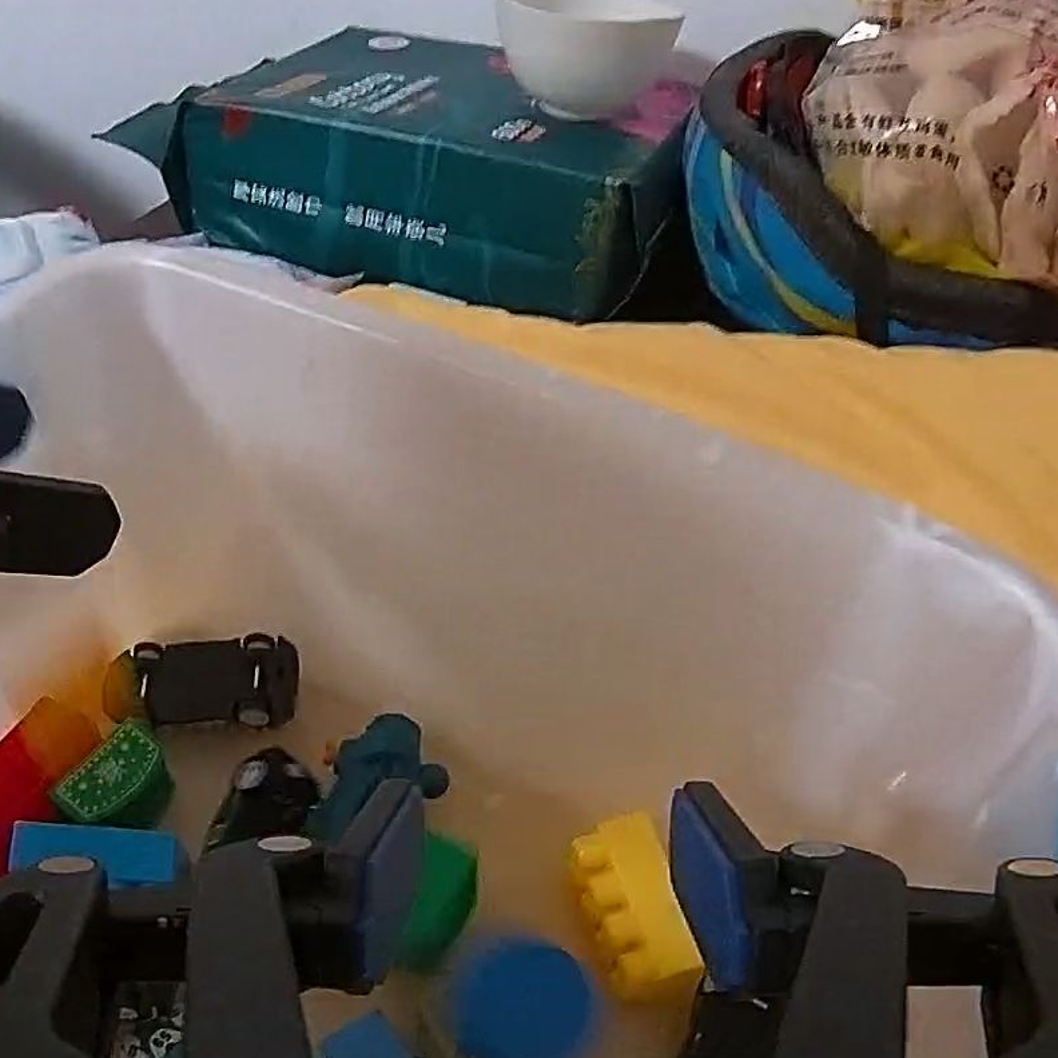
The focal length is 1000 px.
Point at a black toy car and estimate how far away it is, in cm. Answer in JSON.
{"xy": [215, 677], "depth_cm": 27.8}
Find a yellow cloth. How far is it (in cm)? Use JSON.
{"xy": [897, 424], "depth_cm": 34.8}
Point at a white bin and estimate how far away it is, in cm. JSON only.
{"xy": [589, 531], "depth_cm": 22.2}
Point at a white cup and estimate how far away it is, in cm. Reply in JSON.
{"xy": [589, 43], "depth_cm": 43.4}
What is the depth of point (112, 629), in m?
0.278
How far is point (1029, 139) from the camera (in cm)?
35.7
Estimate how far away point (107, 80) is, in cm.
67.9
